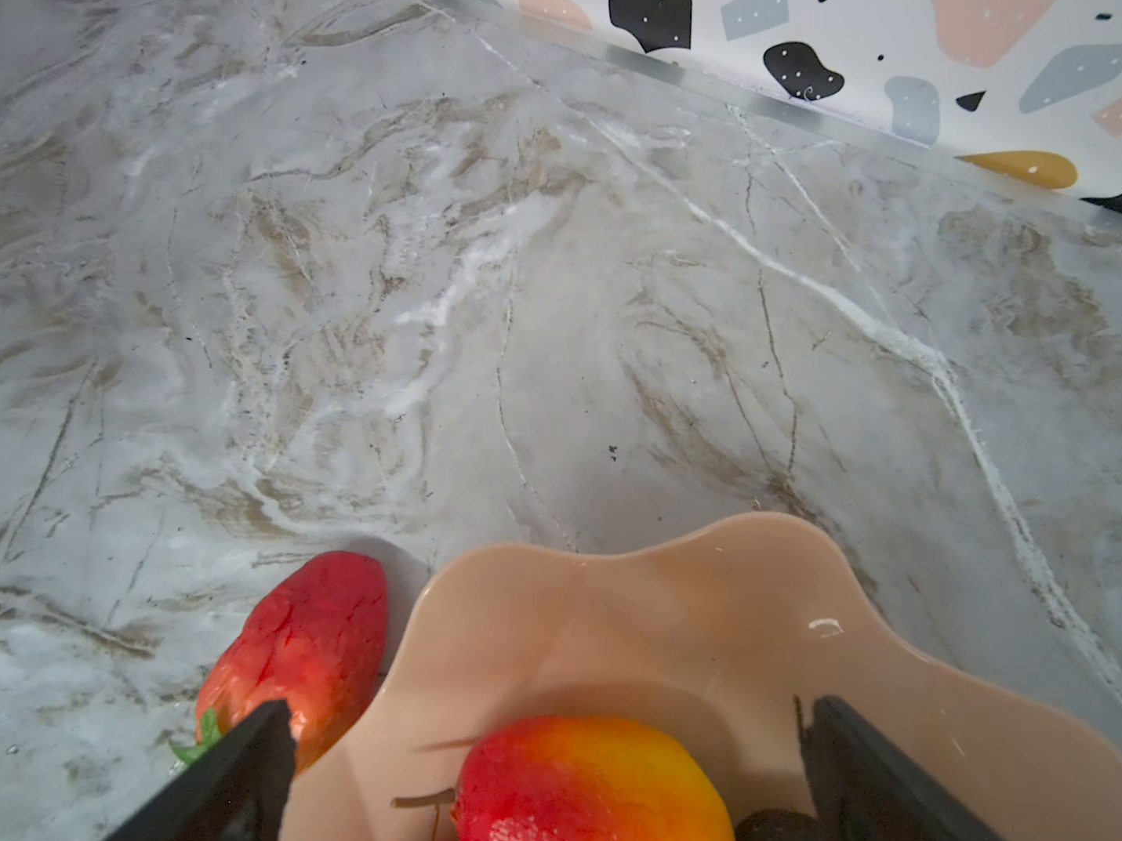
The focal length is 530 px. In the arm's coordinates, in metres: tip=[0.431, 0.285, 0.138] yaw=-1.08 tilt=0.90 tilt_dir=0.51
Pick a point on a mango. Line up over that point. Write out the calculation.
Mango: at (591, 813)
Where the gripper would land: (559, 714)
Offset right in the picture ≈ 0.009 m
Offset up in the picture ≈ -0.022 m
Picture right, in the arm's axes = (cos(yaw), sin(yaw)) = (cos(-1.08), sin(-1.08)) = (0.471, -0.882)
Picture up, in the arm's axes = (-sin(yaw), cos(yaw)) = (0.882, 0.471)
Move = offset right × picture right + offset up × picture up = 0.009 × (0.471, -0.882) + (-0.022) × (0.882, 0.471) = (-0.015, -0.018) m
Target = tip + move = (0.431, 0.285) + (-0.015, -0.018) = (0.416, 0.267) m
Length of the move = √((-0.015)² + (-0.018)²) = 0.023 m
Lined up before moving (within 0.02 m)? 0.023 ≥ 0.02, so no
